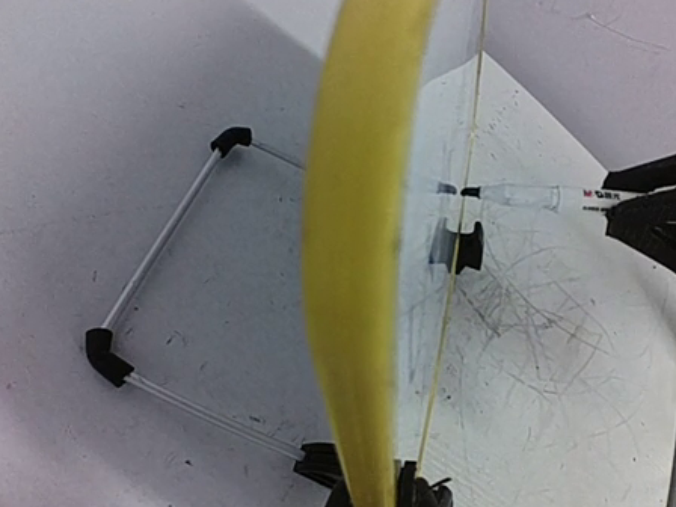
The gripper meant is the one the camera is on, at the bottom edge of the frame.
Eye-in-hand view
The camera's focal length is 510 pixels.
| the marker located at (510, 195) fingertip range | 0.12 meters |
